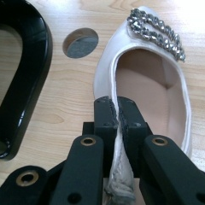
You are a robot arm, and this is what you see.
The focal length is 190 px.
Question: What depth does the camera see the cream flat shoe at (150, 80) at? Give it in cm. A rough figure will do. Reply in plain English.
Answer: The depth of the cream flat shoe at (150, 80) is 19 centimetres.

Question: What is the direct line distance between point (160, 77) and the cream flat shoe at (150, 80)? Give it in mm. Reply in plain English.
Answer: The straight-line distance between point (160, 77) and the cream flat shoe at (150, 80) is 10 millimetres.

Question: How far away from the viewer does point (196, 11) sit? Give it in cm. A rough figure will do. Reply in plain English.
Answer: Point (196, 11) sits 22 centimetres from the camera.

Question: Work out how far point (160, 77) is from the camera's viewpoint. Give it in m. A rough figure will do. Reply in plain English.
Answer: From the viewpoint of this photo, point (160, 77) is 0.18 metres away.

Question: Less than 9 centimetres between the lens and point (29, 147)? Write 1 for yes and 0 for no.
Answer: 0

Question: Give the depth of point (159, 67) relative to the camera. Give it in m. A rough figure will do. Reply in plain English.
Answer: From the lens, point (159, 67) is about 0.18 metres away.

